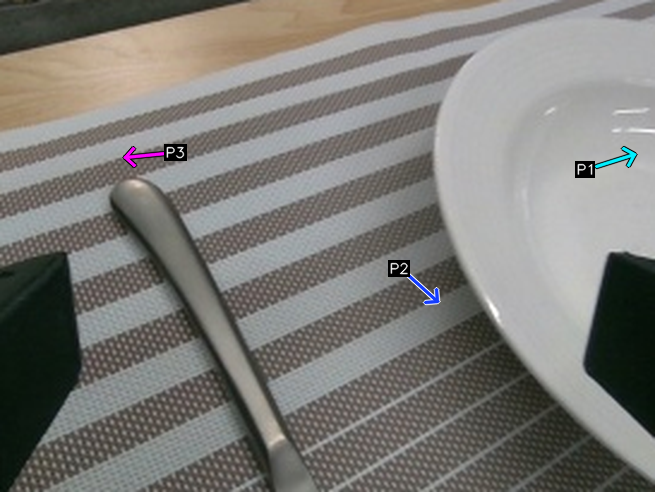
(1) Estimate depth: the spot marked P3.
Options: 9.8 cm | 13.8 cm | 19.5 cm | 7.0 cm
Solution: 19.5 cm
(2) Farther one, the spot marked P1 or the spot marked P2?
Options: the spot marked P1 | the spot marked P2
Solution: the spot marked P1
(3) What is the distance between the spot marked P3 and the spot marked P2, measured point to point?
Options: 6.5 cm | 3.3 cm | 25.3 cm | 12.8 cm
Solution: 12.8 cm
